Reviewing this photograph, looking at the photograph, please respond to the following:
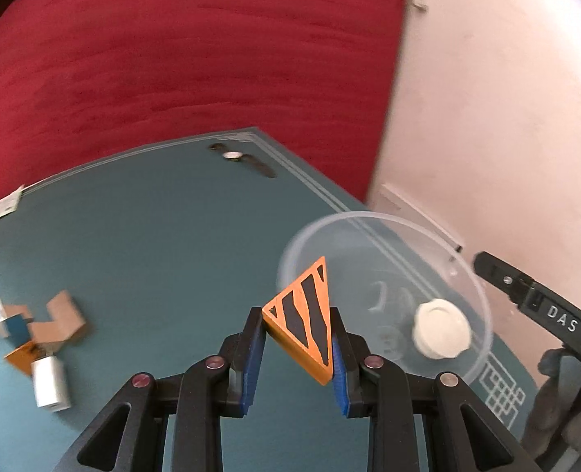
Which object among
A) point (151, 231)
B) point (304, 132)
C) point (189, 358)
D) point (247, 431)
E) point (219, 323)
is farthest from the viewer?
point (304, 132)

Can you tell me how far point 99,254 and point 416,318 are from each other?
0.353 m

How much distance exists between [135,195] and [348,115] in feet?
2.162

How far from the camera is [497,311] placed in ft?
1.864

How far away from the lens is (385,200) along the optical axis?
3.097 ft

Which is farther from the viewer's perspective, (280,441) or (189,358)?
(189,358)

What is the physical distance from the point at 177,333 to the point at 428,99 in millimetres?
899

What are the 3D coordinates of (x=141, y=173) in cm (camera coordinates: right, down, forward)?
(-27.1, -11.7, 39.4)

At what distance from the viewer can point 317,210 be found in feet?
1.162

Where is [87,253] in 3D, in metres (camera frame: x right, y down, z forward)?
(-0.254, 0.018, 0.241)

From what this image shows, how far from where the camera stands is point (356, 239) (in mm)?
297

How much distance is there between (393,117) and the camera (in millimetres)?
809

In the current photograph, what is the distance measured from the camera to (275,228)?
313mm

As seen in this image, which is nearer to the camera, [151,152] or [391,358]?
[391,358]

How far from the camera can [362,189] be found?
974 mm

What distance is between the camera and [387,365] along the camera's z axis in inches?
2.87

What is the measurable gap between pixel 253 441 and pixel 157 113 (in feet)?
2.034

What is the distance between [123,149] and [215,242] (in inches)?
16.80

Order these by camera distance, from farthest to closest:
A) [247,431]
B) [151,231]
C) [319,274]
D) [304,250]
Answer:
[151,231] → [304,250] → [247,431] → [319,274]

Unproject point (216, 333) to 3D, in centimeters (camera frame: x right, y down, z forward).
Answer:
(-6.3, 8.2, 19.5)

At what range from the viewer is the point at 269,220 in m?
0.323

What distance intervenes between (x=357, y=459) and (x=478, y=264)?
168 millimetres

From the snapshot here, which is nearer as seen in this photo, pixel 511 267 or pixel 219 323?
pixel 511 267
